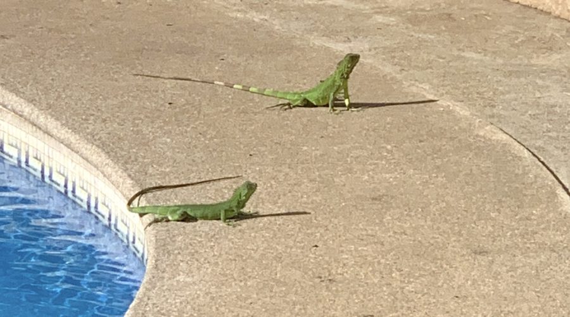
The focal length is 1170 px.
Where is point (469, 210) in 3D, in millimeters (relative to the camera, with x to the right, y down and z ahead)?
(922, 258, 5852)

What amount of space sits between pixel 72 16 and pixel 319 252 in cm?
466

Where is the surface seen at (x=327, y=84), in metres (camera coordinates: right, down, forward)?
(0.26, -0.46, 7.18)

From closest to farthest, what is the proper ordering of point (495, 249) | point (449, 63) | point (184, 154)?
point (495, 249), point (184, 154), point (449, 63)

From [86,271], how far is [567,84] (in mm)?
3638

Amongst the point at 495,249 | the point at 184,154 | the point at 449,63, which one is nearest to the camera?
the point at 495,249

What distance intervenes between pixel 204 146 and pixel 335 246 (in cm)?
147

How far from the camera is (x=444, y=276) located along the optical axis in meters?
5.13

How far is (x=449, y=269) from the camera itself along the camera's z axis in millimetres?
5195

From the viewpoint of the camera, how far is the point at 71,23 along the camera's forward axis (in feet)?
29.9

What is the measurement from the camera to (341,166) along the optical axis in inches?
250

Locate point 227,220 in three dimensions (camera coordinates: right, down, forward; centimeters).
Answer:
(-27, 30, 560)

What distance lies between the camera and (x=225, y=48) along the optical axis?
855 centimetres

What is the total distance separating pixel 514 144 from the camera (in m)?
6.81

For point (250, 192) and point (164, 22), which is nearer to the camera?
point (250, 192)

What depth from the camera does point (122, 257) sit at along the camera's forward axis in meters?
6.39

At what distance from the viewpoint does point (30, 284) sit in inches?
245

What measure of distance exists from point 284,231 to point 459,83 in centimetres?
284

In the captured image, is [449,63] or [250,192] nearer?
[250,192]

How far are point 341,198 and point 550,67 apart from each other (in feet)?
10.1

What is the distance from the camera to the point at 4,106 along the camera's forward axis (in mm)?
7375

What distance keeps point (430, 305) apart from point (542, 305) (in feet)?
1.56
